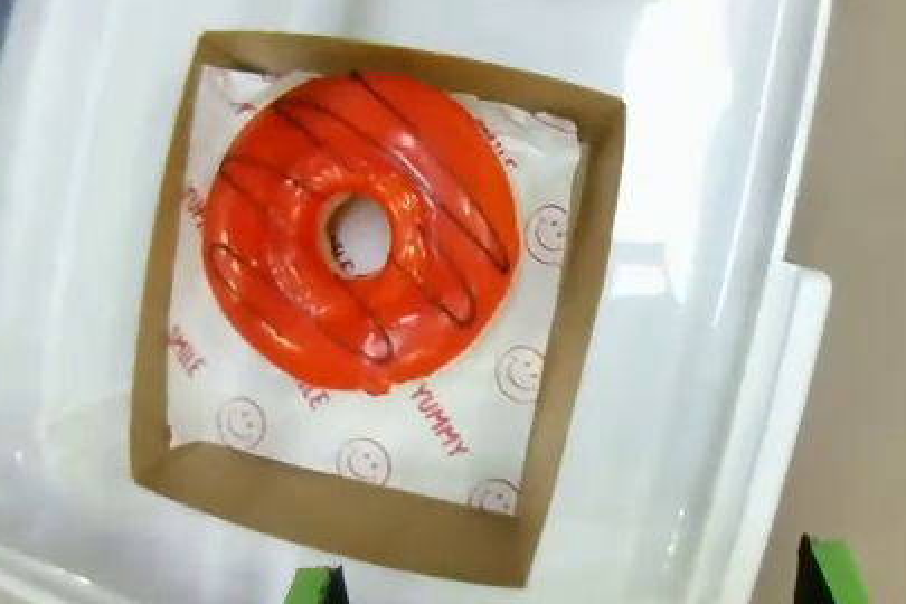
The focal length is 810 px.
Input: Before I do anything, I need to know how wide the donut at (388, 139) is. Use a full sentence.
Output: To fit around the donut at (388, 139), the fingers should spread 9.2 cm.
Input: What is the depth value of the donut at (388, 139)? Use a full sentence.
Output: The donut at (388, 139) lies at roughly 21.1 cm from the camera.
